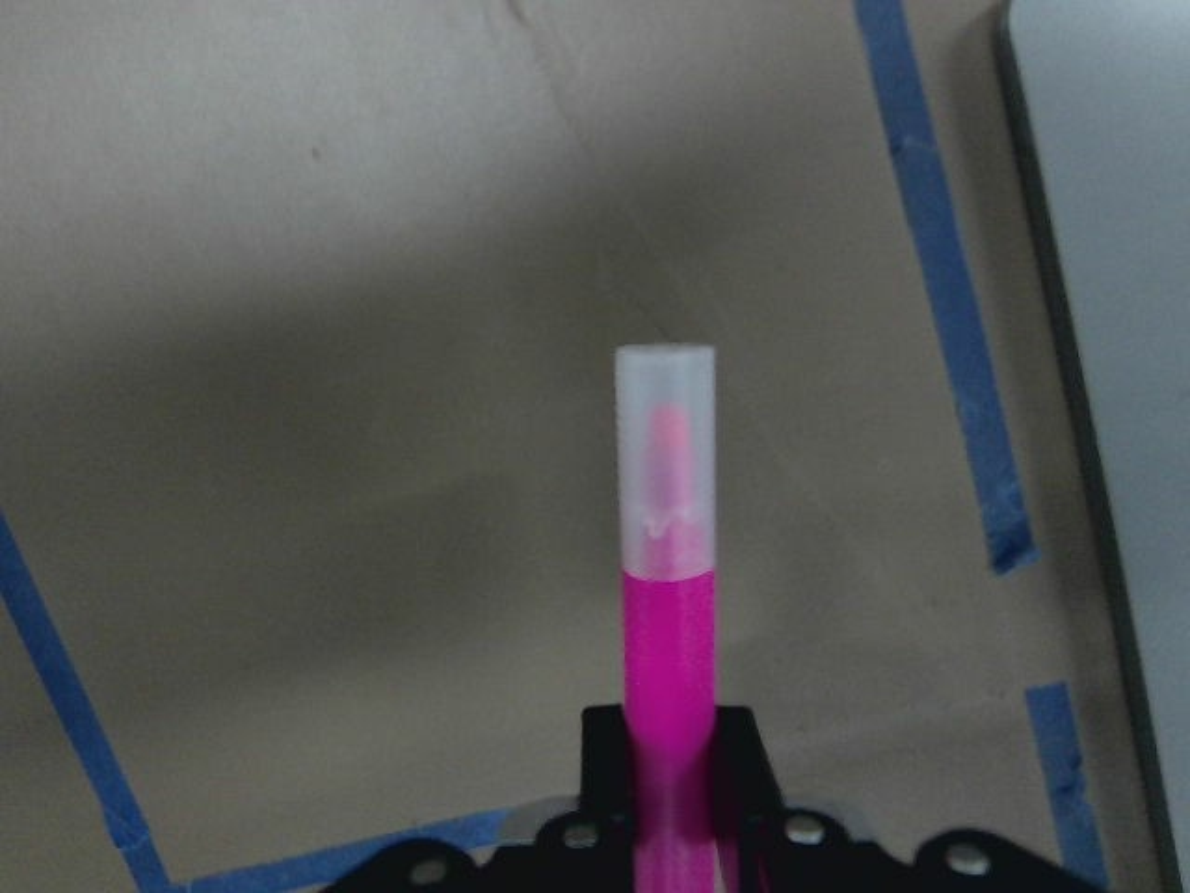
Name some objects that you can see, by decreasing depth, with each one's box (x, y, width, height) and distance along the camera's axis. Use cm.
1. blue tape: [0, 515, 169, 378]; 23.3 cm
2. blue tape: [1026, 683, 82, 206]; 20.9 cm
3. blue tape: [855, 0, 183, 575]; 18.5 cm
4. gray laptop: [1002, 0, 188, 889]; 17.5 cm

